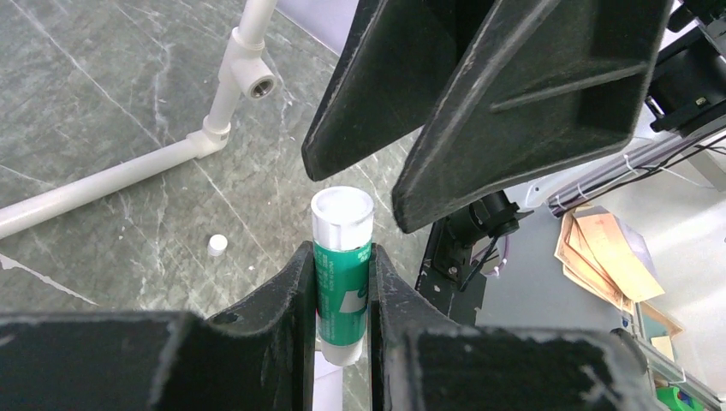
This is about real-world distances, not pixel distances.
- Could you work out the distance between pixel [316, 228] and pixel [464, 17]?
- My estimate is 9.8 centimeters.
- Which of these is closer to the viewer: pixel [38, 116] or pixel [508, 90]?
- The nearer one is pixel [508, 90].
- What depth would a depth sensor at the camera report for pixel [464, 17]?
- Roughly 13.9 centimeters from the viewpoint.
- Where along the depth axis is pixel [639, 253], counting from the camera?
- I'd say 86.6 centimeters.
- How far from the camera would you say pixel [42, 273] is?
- About 35.4 centimeters.
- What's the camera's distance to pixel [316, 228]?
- Somewhere near 11.1 centimeters.
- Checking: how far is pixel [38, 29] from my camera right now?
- 46.8 centimeters, roughly.
